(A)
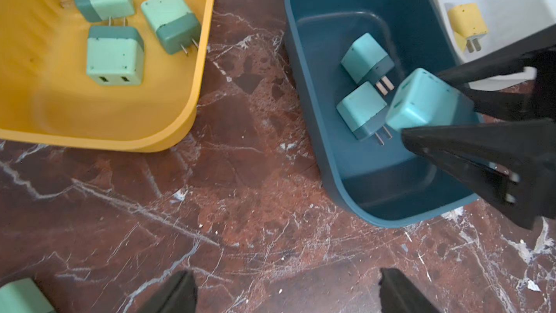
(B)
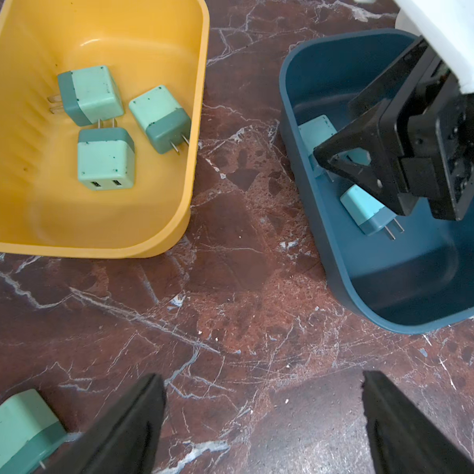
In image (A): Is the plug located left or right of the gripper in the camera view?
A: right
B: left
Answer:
A
